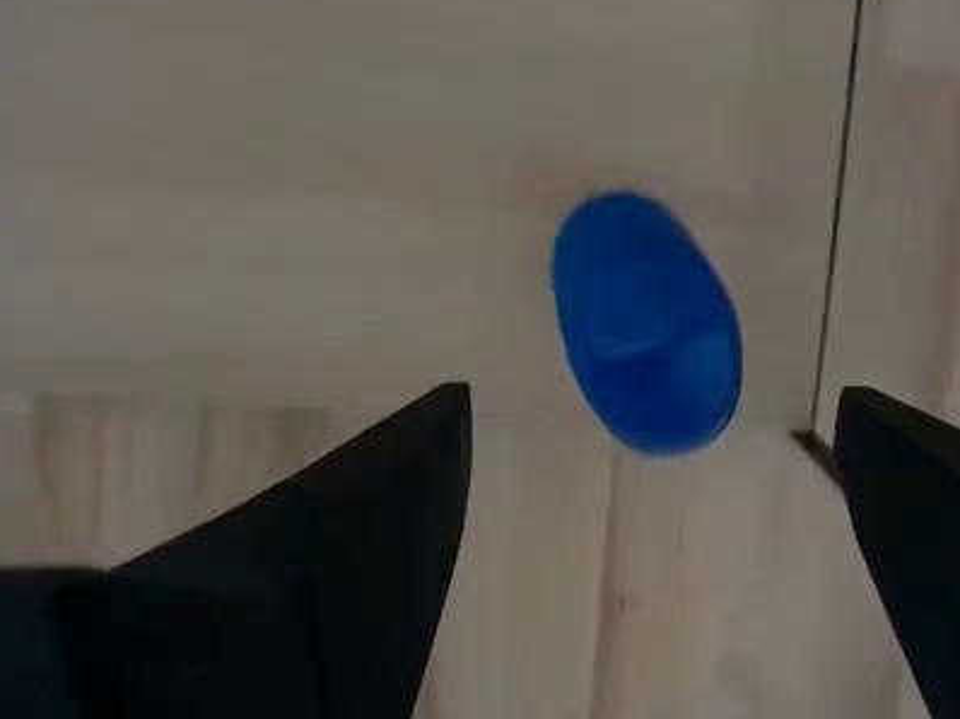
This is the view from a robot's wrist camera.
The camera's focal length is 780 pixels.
how far is the blue lid in front of gripper along the direction its pointing
Answer in inches.
2.6 inches

